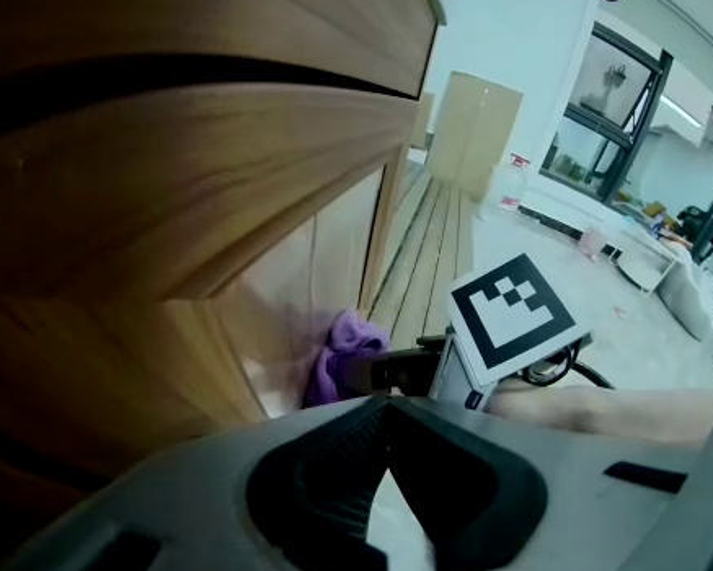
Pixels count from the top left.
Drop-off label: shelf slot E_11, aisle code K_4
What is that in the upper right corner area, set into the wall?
A dark-framed window
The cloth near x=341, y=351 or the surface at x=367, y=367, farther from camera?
The cloth near x=341, y=351.
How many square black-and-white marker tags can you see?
There is one marker tag.
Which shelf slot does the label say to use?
Slot E_11
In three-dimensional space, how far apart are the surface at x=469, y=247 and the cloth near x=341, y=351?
1.169 meters.
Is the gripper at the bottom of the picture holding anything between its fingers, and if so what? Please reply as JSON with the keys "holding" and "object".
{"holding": false, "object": null}
